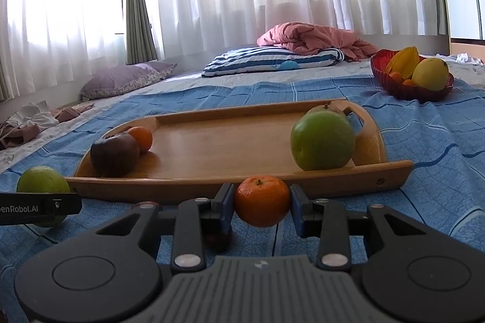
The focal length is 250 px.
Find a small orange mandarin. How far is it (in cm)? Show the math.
Position in the image: (262, 199)
Endpoints: (262, 175), (262, 227)
Apparent size = 227 − 175 = 52 px
Physical size ≈ 2.7 cm
Distance from the camera = focal length × physical size / apparent size = 250 × 2.7 / 52 = 13.0 cm
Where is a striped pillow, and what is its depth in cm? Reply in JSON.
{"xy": [275, 62], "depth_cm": 119.5}
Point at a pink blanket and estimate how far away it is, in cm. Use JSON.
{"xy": [312, 37], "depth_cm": 117.9}
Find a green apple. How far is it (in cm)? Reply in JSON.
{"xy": [322, 140], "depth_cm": 20.7}
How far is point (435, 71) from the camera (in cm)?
43.3
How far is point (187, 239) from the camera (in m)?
0.066
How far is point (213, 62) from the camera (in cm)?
134.9
